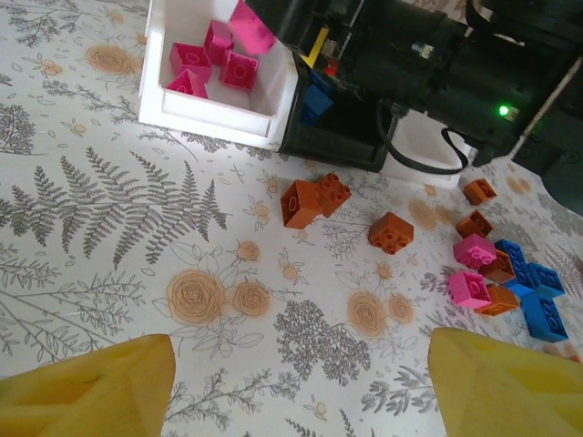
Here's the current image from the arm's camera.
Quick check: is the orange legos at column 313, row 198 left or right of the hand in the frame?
right
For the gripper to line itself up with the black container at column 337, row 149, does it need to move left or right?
right
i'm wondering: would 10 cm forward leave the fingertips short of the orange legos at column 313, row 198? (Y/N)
Y
